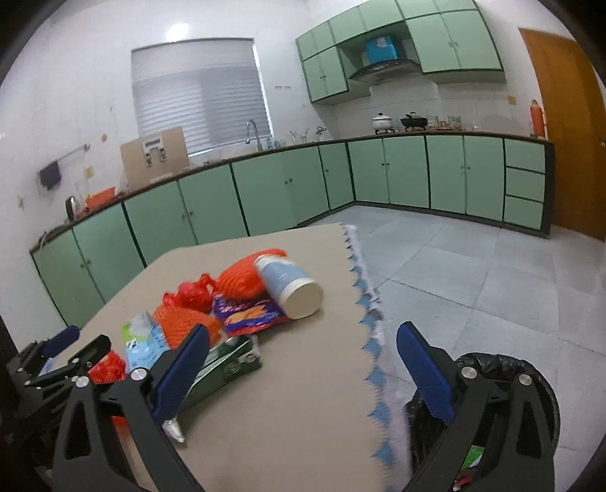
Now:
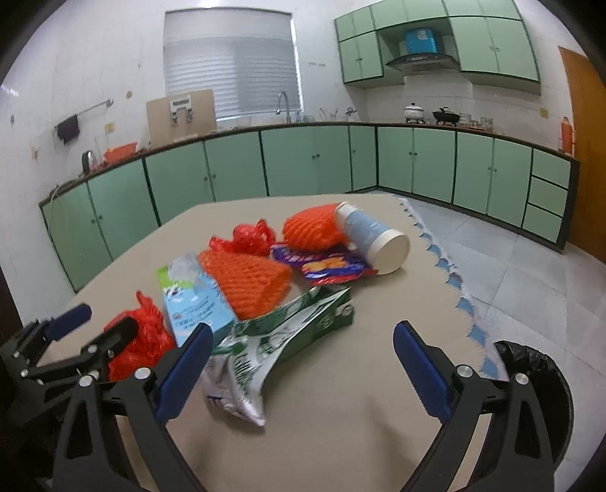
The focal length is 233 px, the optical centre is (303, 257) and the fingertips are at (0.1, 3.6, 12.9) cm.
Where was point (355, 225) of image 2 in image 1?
[267, 278]
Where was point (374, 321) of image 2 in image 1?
[281, 364]
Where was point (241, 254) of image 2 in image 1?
[184, 308]
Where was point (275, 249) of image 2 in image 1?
[216, 300]
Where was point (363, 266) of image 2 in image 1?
[277, 314]
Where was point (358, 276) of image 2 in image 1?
[268, 325]
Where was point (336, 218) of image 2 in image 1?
[256, 270]
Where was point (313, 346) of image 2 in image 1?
[227, 386]
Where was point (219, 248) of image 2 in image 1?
[170, 303]
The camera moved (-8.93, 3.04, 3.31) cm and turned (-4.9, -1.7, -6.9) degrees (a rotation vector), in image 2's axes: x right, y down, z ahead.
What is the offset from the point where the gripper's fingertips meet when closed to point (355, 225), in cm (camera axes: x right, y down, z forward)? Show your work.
Match in image 1: (267, 278)
Lens distortion: small
Corrected for the turn = (267, 278) rotated by (4.9, 1.7, 6.9) degrees = (273, 254)
Disparity in x = 273 - 355 = -82 px
Pixels from centre = 273 - 303 = -30 px
Depth = (focal length × move right - pixels from centre × move ahead) / disparity = (233 × (-8.93) - (-30) × 3.31) / (-82) = (-2080.69 - (-99.3)) / (-82) = -1981.39 / (-82) = 24.2 cm
Right of the camera ≈ 5.5 cm
Down from the camera ≈ -3.4 cm
From the fingertips = (right, down, depth) - fingertips = (5.5, -3.4, 24.2) - (0.1, 3.6, 12.9) = (5.4, -7.0, 11.3) cm
Would closing now pinch that exact spot? no
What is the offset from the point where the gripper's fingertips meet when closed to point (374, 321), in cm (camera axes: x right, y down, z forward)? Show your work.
Match in image 1: (281, 364)
Lens distortion: too large to triangulate
Depth by eye ≈ 18.7 cm
Right of the camera ≈ 6.0 cm
Down from the camera ≈ 5.4 cm
From the fingertips = (right, down, depth) - fingertips = (6.0, 5.4, 18.7) - (0.1, 3.6, 12.9) = (5.9, 1.8, 5.8) cm
Would closing now pinch that exact spot? no
